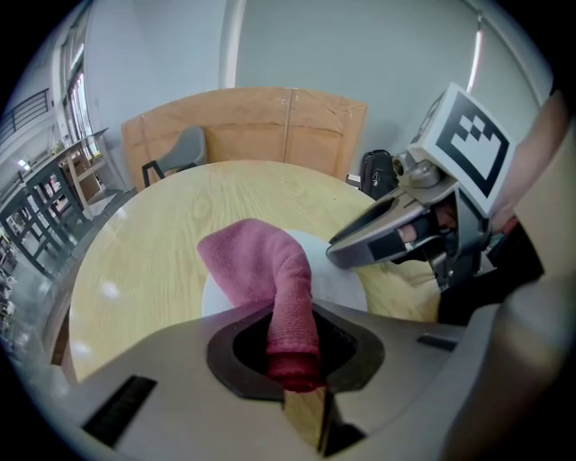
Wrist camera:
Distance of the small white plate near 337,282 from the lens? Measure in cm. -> 13.9 centimetres
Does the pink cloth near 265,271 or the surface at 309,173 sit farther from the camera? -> The surface at 309,173
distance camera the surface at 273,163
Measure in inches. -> 15.0 inches
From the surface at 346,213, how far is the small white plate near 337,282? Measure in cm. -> 15.5 centimetres
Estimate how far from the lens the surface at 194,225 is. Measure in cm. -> 17.4 centimetres
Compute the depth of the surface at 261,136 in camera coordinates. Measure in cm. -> 70.5 centimetres
